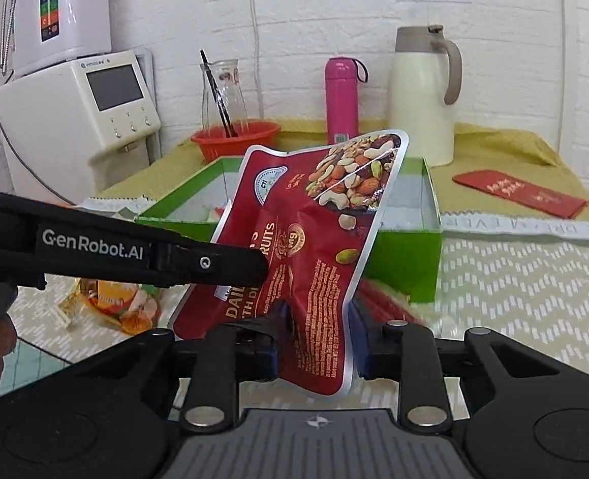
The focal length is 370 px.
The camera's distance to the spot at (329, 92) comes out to 69.2 cm.
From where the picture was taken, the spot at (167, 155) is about 84.6 cm away.
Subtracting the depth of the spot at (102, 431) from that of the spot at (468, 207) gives 42.4 cm.
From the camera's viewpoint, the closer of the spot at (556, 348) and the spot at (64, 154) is the spot at (556, 348).
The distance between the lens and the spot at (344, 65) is 66.1 cm.
